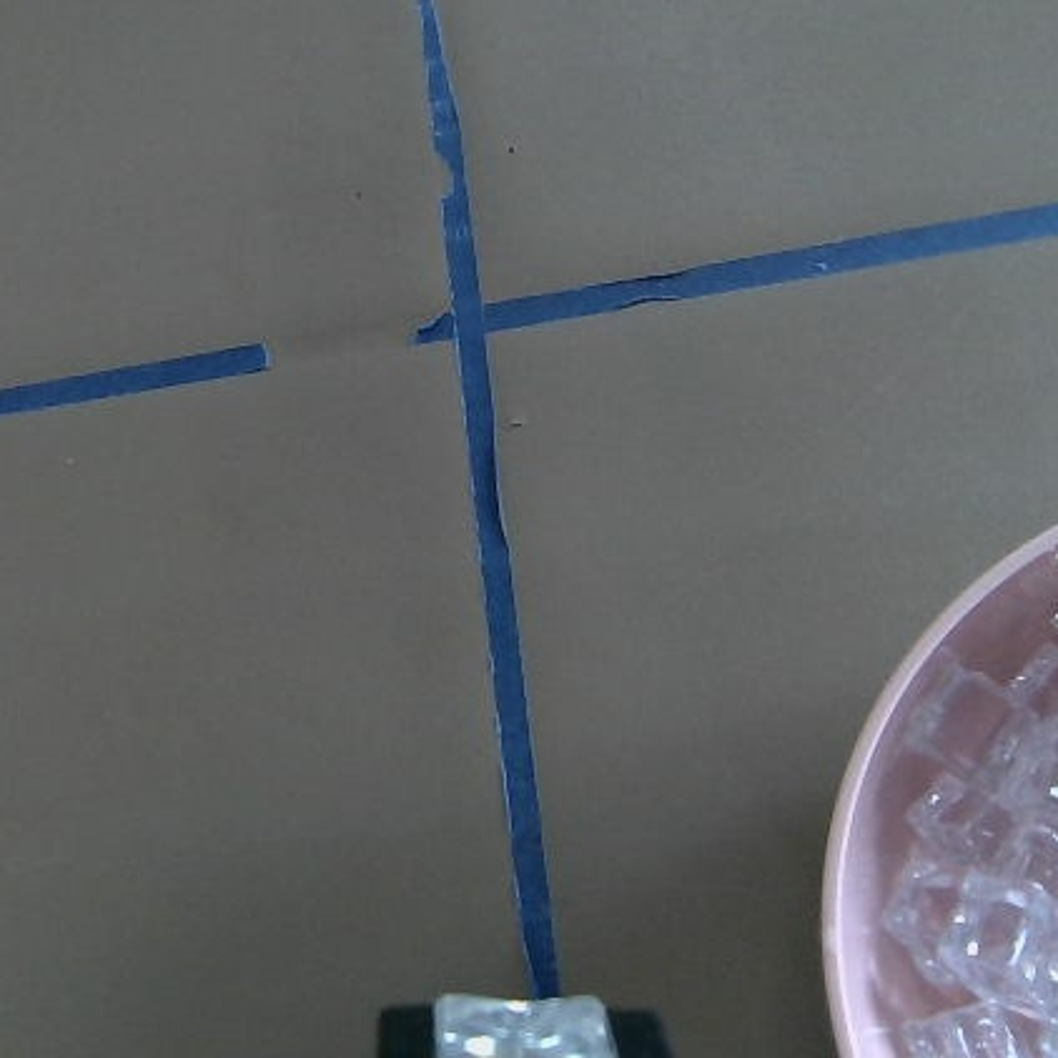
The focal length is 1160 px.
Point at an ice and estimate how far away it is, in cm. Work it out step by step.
Location: (512, 1019)
Endpoints: (434, 1026), (607, 1026)
Span in the image = 607 − 434 = 173 px
True span ≈ 2.1 cm
Depth = focal length × true span ÷ span in the image = 1160 × 2.1 ÷ 173 = 14.1 cm
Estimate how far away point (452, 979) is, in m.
0.352
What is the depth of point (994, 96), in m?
0.364
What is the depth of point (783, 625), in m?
0.350
